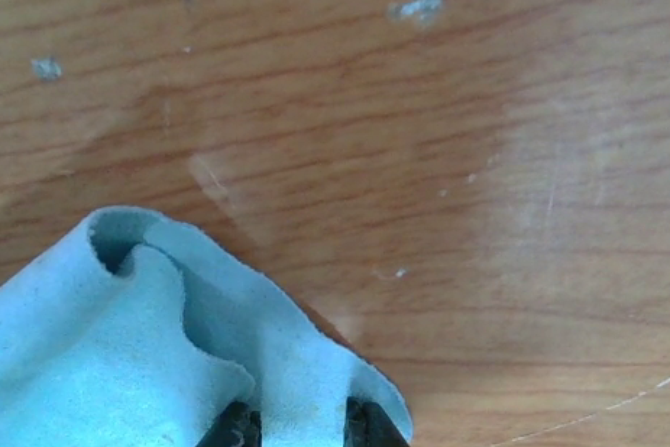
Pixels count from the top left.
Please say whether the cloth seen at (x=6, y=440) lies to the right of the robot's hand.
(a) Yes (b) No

b

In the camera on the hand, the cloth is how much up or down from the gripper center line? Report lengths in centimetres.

down: 0.4 cm

